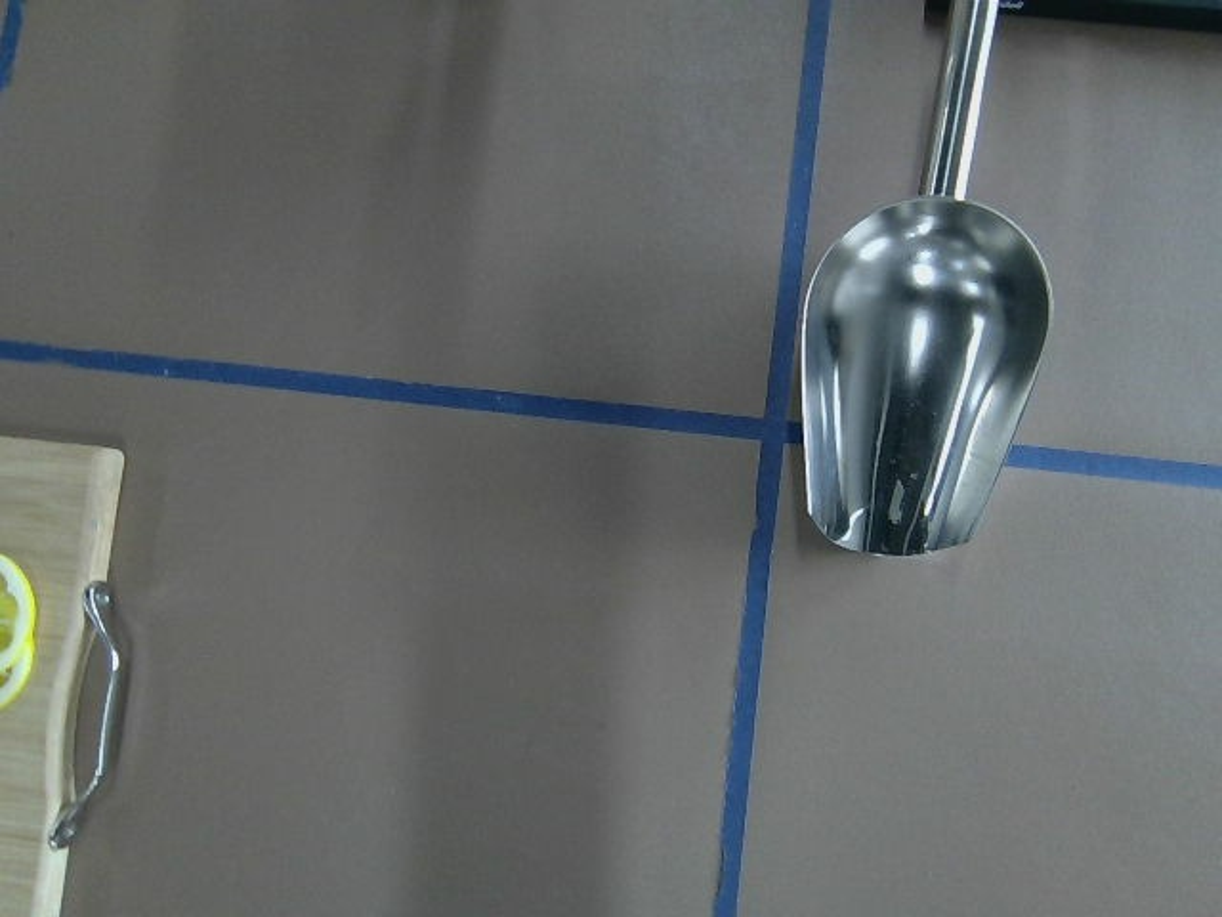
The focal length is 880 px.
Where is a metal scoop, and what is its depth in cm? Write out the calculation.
Position in the image: (927, 314)
Opposite edges: (831, 250), (1050, 307)
Apparent size = sqrt((1050 - 831)^2 + (307 - 250)^2) = 226 px
Physical size: about 8.9 cm
Depth = focal length * physical size / apparent size = 880 * 8.9 / 226 = 34.7 cm
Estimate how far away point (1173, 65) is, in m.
0.398
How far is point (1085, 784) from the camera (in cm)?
37.5
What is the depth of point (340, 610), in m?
0.406
